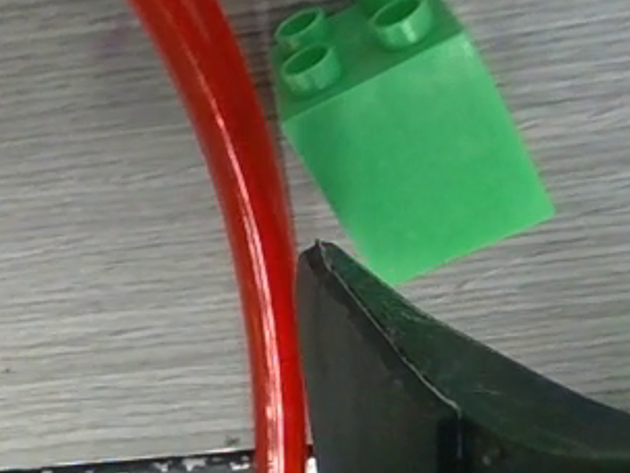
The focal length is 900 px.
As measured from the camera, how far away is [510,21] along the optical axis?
0.17 meters

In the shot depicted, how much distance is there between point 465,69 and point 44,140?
0.276ft

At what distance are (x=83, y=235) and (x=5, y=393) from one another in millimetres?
51

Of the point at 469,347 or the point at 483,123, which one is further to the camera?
the point at 483,123

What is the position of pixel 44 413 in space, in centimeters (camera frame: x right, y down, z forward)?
(-6.6, 4.4, 21.6)

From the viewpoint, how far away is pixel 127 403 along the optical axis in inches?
8.51

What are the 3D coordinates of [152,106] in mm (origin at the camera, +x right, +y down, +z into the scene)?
(-32, -25, 173)

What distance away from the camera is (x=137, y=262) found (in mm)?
194

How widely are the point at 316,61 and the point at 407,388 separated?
2.94 inches

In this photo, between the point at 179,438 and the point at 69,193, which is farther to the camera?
the point at 179,438

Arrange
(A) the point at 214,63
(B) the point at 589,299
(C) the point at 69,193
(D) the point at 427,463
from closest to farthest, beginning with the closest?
(D) the point at 427,463 → (A) the point at 214,63 → (C) the point at 69,193 → (B) the point at 589,299

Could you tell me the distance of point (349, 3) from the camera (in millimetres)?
165

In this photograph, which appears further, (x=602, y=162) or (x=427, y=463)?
(x=602, y=162)

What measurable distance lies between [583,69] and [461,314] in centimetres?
6.1

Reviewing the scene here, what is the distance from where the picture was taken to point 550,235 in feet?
0.65

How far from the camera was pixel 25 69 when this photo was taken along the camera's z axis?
0.545 ft

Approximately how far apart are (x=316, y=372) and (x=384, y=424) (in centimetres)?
3.9

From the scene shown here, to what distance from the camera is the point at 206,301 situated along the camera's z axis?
201mm

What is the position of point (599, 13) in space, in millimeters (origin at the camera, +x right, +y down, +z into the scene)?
(51, -41, 172)

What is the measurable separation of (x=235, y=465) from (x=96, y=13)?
0.402 ft

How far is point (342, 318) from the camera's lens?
4.58 inches

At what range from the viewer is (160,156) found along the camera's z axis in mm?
180

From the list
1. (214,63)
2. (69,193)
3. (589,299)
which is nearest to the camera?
(214,63)
